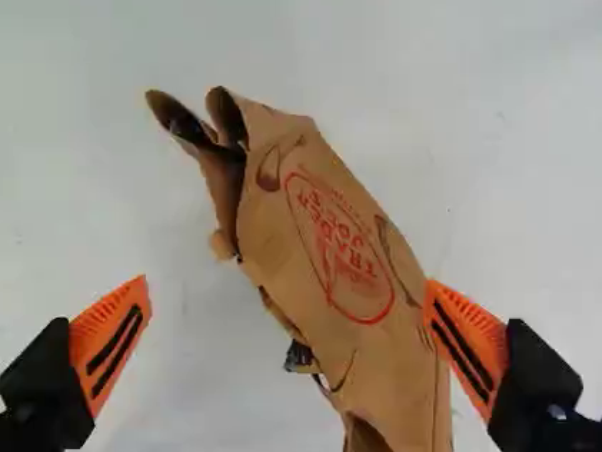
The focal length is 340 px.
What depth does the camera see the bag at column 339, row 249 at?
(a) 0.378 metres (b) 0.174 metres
a
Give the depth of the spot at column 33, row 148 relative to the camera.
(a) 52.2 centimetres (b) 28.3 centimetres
a
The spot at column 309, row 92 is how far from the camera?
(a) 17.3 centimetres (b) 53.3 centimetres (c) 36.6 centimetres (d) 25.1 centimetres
b
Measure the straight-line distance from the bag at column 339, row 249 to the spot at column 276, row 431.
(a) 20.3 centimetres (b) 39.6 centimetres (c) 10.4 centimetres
b
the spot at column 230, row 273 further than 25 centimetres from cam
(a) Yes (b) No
a
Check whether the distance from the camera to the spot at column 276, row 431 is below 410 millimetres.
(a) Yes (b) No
b
